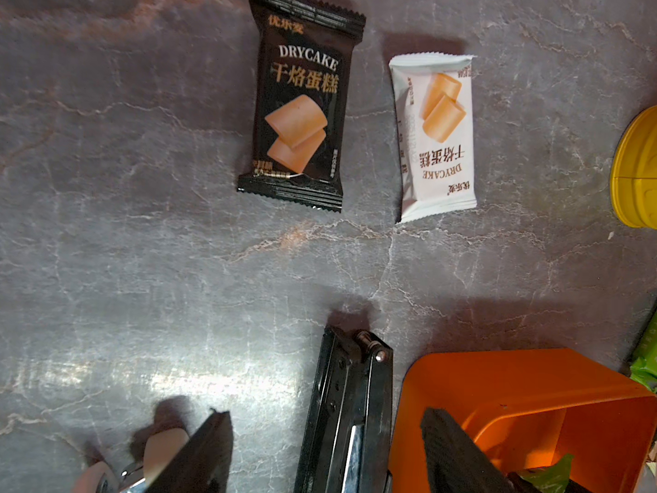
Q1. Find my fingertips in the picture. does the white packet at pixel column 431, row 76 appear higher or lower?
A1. higher

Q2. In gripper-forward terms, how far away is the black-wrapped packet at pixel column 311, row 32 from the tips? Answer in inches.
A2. 4.0 inches

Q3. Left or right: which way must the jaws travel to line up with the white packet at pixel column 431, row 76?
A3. right

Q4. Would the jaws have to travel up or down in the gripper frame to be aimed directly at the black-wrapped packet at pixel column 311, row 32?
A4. up

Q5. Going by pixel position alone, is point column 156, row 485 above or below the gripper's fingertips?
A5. below

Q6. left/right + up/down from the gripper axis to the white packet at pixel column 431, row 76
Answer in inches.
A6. 2.1 inches to the right, 3.6 inches up

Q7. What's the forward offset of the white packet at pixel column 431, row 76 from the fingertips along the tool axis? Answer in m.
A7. 0.122 meters

